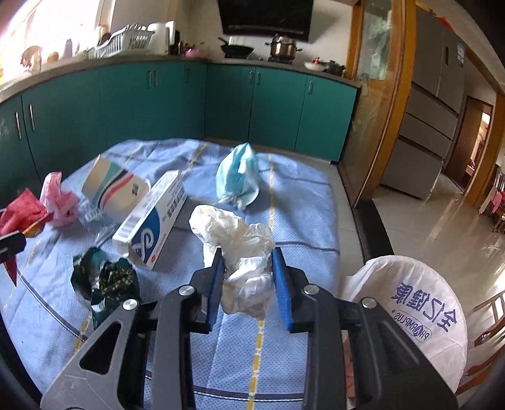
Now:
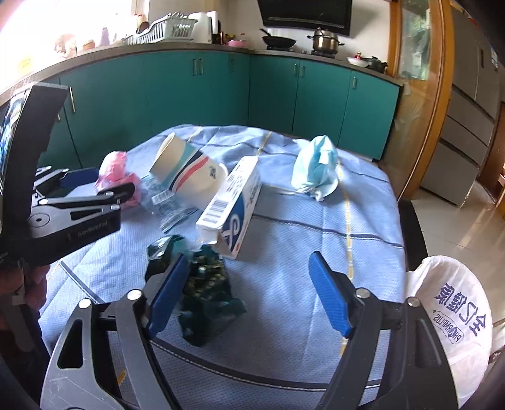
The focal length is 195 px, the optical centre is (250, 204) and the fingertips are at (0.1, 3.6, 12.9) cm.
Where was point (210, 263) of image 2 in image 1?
[119, 270]
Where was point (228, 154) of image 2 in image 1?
[160, 168]
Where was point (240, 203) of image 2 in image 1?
[154, 218]
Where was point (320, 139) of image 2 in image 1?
[240, 147]
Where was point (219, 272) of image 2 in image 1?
[125, 277]
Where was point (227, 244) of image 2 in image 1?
[139, 256]
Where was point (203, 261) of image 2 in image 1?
[113, 268]
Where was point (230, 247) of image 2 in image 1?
[143, 259]
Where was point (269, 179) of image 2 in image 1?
[195, 191]
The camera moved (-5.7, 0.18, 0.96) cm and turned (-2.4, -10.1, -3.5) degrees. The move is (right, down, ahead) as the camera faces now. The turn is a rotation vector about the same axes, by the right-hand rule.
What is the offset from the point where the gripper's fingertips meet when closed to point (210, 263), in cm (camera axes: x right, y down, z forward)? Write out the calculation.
Same point in image 1: (119, 270)
Lens distortion: too large to triangulate
Estimated depth ≈ 13.5 cm
Right of the camera ≈ -2.9 cm
Down from the camera ≈ 4.3 cm
From the fingertips = (right, down, depth) − fingertips = (-2.9, 4.3, 13.5) − (0.1, 3.6, 12.9) = (-3.0, 0.7, 0.6) cm
Would closing now pinch that exact spot? maybe
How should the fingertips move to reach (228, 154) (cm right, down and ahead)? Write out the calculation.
Same point in image 1: (160, 168)
Lens distortion: too large to triangulate
Estimated depth ≈ 31.9 cm
Right of the camera ≈ -3.7 cm
Down from the camera ≈ -8.5 cm
From the fingertips = (right, down, depth) − fingertips = (-3.7, -8.5, 31.9) − (0.1, 3.6, 12.9) = (-3.8, -12.1, 19.0) cm
Would closing now pinch that exact spot? no
